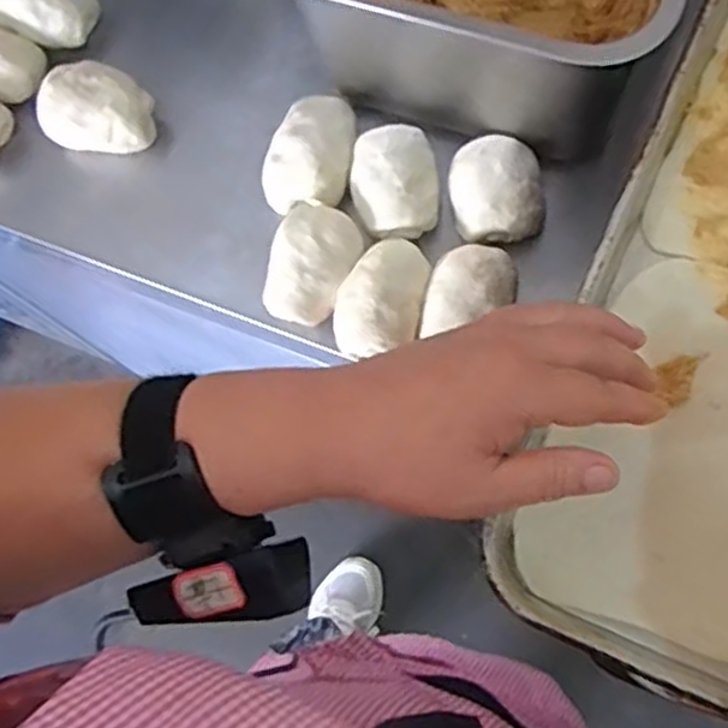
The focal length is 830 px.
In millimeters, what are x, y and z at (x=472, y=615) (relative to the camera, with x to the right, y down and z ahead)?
(175, 395, 1267)

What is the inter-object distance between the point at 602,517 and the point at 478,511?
0.114 m

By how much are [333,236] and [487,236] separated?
0.343 ft

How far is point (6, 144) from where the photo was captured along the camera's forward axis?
659 millimetres

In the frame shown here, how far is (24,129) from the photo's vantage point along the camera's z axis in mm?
664

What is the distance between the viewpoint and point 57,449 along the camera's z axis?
12.59 inches

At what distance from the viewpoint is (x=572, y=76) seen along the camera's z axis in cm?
55.1

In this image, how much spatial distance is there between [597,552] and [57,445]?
24.6 centimetres

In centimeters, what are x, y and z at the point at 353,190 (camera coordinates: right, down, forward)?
(-0.4, -12.1, 59.0)

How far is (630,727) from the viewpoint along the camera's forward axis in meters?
1.208

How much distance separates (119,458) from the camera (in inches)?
12.55

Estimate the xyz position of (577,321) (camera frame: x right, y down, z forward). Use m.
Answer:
(0.093, -0.018, 0.348)

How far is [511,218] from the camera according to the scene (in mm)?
554

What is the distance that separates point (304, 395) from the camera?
1.049 ft

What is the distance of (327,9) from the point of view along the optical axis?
57.2 cm

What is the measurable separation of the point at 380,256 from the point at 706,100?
0.733 feet
